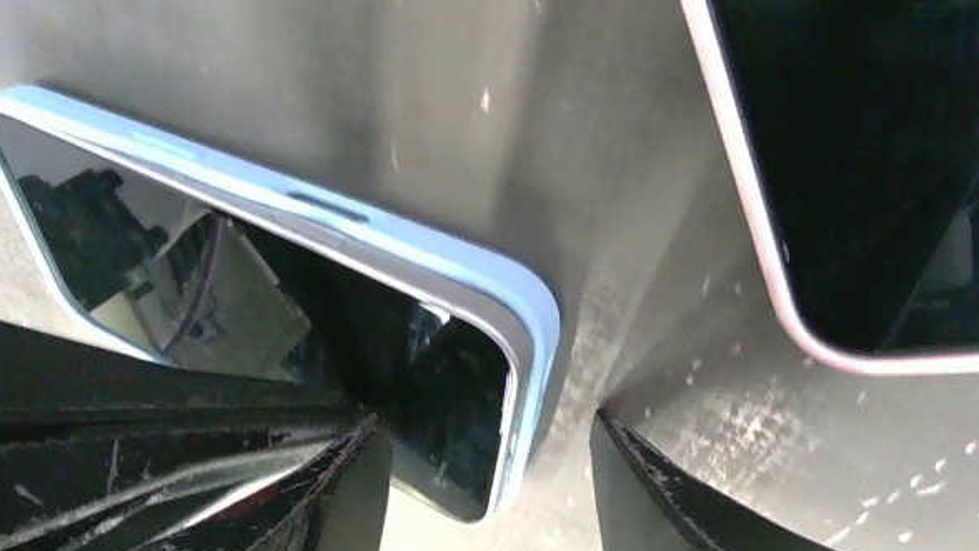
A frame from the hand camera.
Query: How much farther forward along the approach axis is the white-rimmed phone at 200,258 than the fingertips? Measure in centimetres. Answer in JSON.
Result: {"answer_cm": 3.0}
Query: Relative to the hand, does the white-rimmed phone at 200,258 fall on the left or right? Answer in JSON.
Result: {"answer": "left"}
